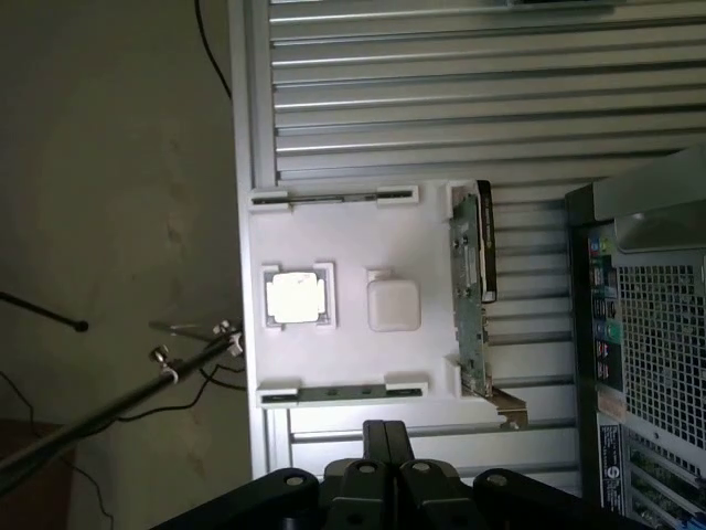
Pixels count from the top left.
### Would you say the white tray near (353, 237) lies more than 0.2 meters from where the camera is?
yes

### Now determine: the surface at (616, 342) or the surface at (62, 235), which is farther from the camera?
the surface at (62, 235)

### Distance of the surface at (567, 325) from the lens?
0.386 meters

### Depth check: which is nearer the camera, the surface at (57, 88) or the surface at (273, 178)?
the surface at (273, 178)

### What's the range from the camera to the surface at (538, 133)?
0.387 meters

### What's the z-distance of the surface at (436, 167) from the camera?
0.389 meters

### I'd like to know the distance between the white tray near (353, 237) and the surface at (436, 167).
0.098 meters

